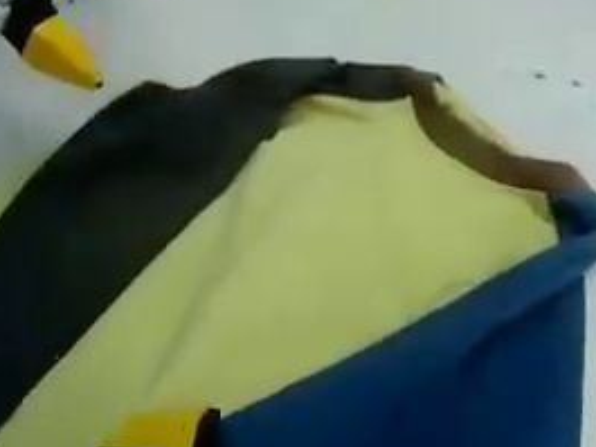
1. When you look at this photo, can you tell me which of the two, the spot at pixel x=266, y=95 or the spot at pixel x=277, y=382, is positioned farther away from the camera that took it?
The spot at pixel x=266, y=95
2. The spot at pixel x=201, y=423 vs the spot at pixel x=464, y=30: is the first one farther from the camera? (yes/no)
No
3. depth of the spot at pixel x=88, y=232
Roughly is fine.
Approximately 0.24 m
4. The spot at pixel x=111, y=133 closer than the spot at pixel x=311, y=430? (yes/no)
No
